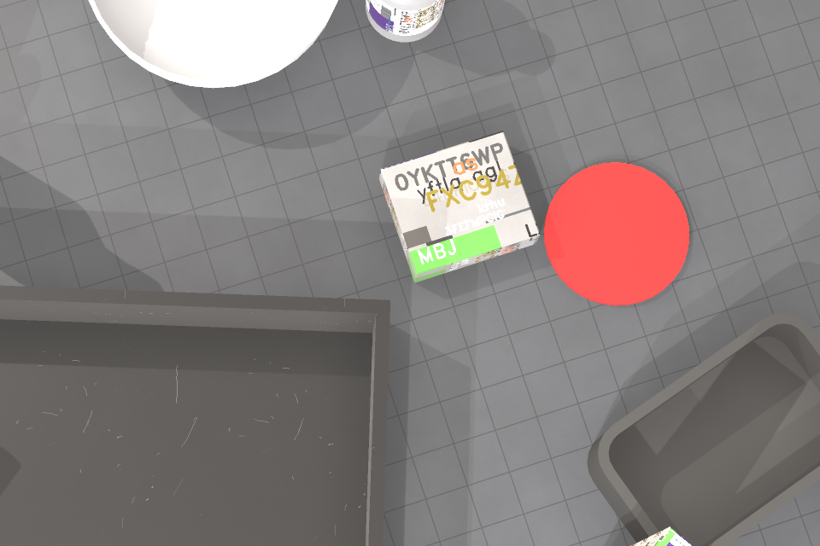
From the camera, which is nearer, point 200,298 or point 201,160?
point 200,298

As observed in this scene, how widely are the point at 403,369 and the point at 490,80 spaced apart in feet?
0.676

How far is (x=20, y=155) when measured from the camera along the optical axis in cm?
141.6

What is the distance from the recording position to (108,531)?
1.367 meters

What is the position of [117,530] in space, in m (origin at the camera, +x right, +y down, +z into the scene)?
(-0.187, 0.165, 1.367)

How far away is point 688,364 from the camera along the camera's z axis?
1409 mm

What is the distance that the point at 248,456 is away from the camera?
54.36 inches

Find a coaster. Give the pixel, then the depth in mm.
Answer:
(616,234), 1420 mm

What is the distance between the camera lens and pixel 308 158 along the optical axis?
4.675 feet

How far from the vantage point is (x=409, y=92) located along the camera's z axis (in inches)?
56.58

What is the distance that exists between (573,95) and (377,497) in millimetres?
318

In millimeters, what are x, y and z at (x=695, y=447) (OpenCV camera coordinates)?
(186, 114, 1396)

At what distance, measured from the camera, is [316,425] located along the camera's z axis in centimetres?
138.7

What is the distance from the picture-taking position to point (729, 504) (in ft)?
4.558

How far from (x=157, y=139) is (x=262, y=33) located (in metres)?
0.100

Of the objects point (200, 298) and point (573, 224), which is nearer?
point (200, 298)

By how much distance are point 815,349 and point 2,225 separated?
53.3 centimetres
